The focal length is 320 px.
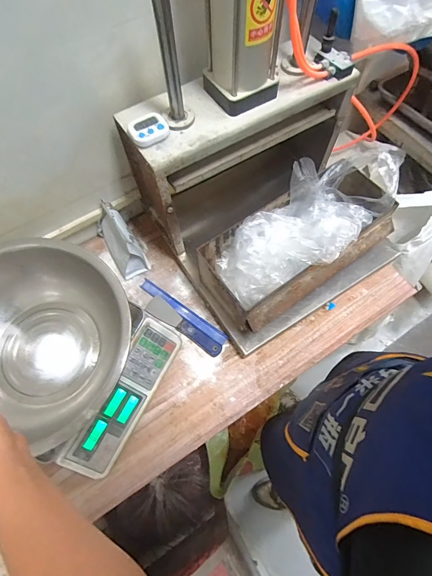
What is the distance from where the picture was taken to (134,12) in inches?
20.85

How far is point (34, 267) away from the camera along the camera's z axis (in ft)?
2.063

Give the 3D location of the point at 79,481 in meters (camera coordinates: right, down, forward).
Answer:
(-0.279, 0.397, 0.660)

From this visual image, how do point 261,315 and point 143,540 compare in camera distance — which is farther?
point 143,540

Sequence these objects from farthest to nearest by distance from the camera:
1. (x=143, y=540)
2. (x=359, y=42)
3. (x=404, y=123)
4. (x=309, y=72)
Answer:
(x=143, y=540)
(x=404, y=123)
(x=359, y=42)
(x=309, y=72)

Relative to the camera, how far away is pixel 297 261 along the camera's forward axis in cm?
65.6

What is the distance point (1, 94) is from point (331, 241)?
0.670m

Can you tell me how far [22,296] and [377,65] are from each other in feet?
4.056

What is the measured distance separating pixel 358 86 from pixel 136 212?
2.900ft

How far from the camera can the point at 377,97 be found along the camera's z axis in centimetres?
104.7

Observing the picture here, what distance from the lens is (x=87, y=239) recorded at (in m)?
0.903

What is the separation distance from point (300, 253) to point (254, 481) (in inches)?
40.55

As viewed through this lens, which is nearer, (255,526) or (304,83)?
(304,83)

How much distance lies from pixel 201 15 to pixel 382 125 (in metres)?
0.766

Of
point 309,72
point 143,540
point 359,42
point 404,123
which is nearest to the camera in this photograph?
point 309,72

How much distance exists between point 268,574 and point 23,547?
4.160 feet

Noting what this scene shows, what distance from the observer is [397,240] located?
3.934 feet

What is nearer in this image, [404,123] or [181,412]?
[181,412]

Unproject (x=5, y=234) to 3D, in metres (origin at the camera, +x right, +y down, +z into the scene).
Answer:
(-0.487, -0.125, 0.745)

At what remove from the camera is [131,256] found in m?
0.788

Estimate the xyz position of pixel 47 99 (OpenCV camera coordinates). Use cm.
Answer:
(-32.8, -36.6, 62.6)

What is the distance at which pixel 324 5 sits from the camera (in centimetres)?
68.2

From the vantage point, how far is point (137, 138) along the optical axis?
571 millimetres
